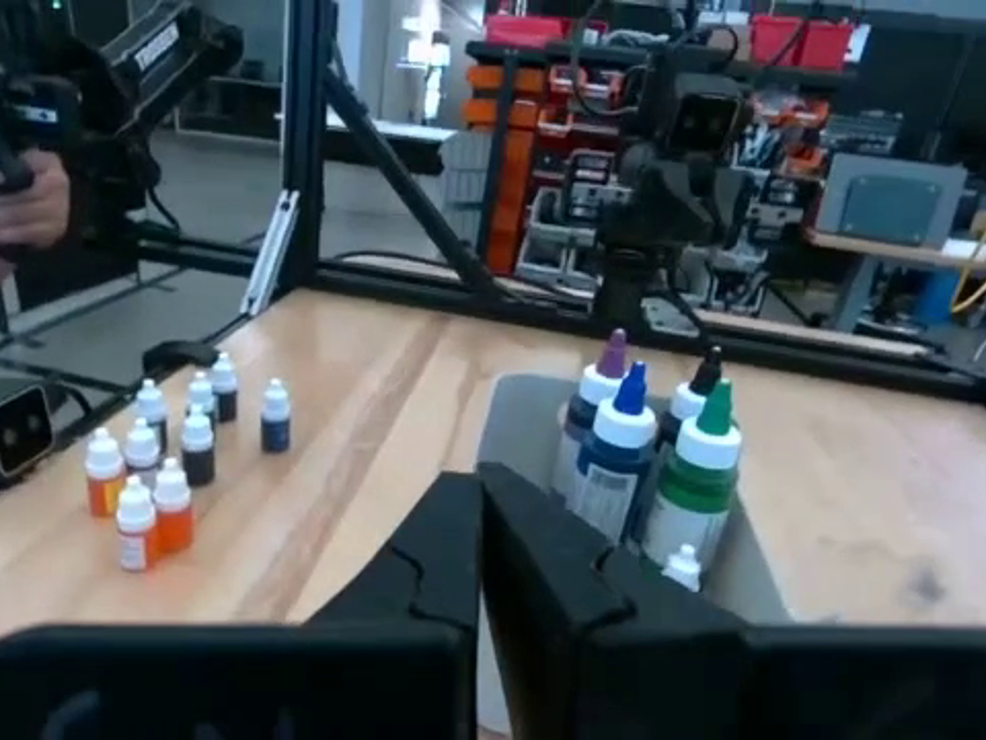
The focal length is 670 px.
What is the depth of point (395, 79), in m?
4.692
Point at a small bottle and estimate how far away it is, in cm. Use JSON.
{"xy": [105, 465], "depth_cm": 35.1}
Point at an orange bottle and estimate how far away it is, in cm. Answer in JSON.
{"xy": [173, 502], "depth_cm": 33.3}
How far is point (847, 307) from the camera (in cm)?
232.2
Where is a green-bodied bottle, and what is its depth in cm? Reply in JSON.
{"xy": [699, 479], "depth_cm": 30.9}
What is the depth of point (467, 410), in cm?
52.6
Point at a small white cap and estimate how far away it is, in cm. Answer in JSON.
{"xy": [685, 558], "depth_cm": 30.9}
